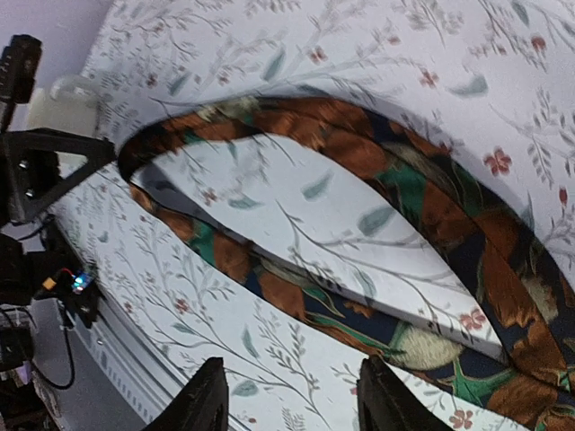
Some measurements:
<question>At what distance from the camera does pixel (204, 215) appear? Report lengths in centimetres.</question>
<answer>Roughly 24.8 cm from the viewpoint.</answer>
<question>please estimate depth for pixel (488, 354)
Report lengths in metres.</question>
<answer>About 0.148 m from the camera.</answer>
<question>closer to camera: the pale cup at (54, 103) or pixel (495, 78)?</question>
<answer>pixel (495, 78)</answer>
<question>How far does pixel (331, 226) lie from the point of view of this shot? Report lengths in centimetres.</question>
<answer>About 19.8 cm from the camera.</answer>
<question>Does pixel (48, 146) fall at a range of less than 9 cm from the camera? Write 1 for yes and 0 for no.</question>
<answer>0</answer>
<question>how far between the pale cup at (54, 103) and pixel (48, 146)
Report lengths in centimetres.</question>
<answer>Best guess: 19.3 cm.</answer>
